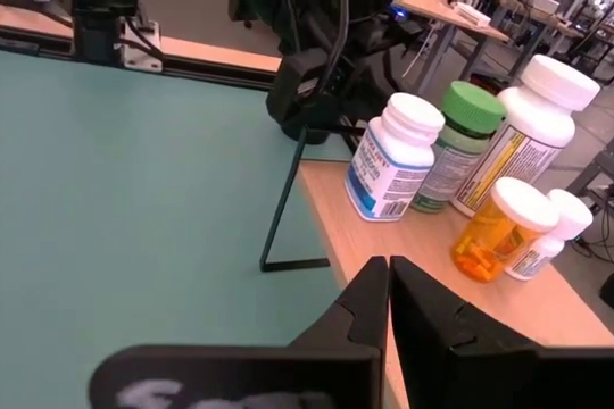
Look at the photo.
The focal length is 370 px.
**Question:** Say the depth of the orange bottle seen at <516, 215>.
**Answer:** 225 millimeters.

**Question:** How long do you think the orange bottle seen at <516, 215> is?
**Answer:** 76 millimeters.

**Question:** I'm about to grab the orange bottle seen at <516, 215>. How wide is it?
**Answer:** 38 millimeters.

